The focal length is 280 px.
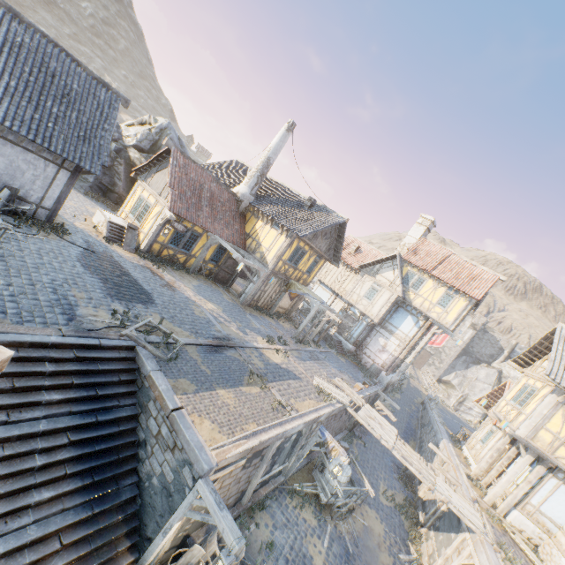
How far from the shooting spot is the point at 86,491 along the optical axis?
6.30m

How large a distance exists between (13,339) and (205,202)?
1249 cm

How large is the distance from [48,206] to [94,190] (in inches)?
374

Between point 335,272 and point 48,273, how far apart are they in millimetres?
24258

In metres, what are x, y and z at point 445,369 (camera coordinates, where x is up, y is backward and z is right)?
(-16.46, -53.47, 30.83)

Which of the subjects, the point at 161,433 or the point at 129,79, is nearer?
the point at 161,433

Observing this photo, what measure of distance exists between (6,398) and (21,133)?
8.30 metres

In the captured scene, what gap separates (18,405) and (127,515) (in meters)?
3.64

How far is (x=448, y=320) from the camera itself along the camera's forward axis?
2244cm

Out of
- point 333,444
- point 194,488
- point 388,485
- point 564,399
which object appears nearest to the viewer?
point 194,488

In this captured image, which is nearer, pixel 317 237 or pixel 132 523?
pixel 132 523

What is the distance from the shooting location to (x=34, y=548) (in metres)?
5.33

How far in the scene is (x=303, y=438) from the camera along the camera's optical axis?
11719 mm

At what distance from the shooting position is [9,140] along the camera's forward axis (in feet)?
31.2

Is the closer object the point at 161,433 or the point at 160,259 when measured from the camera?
the point at 161,433

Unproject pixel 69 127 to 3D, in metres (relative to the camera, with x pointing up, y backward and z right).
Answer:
(5.63, -10.26, -7.74)

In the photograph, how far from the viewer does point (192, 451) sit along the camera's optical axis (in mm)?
6523

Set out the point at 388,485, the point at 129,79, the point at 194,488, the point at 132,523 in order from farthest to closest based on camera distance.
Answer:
the point at 129,79 → the point at 388,485 → the point at 132,523 → the point at 194,488

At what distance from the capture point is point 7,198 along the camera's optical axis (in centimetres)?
940

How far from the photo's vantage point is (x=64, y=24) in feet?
203

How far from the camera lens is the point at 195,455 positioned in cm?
646

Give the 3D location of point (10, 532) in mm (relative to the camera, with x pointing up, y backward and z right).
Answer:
(-4568, -5156, -4971)

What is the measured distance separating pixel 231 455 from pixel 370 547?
978 cm
